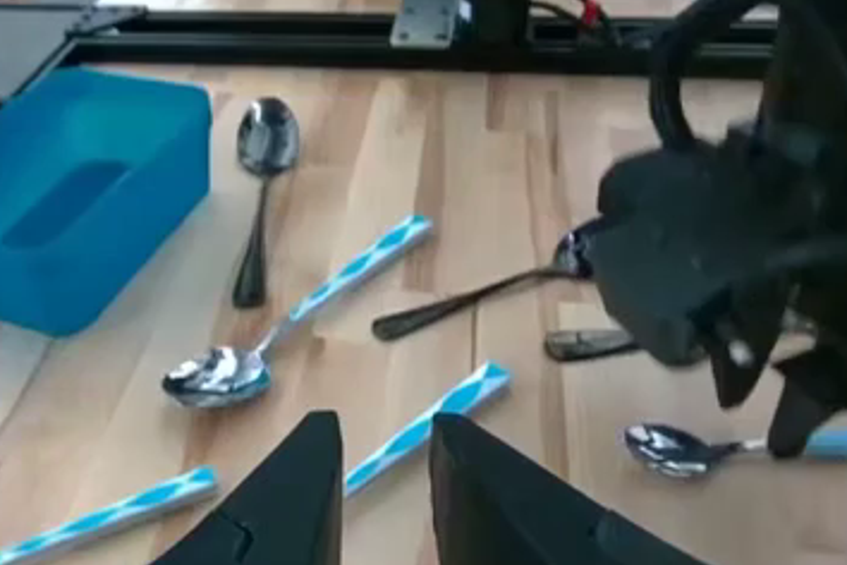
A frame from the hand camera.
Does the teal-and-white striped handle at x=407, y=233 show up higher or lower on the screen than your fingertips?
Higher.

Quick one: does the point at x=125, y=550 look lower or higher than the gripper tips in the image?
Lower.

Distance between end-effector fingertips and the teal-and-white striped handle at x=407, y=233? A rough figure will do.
0.37 m.

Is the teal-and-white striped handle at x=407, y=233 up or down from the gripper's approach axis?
Down.

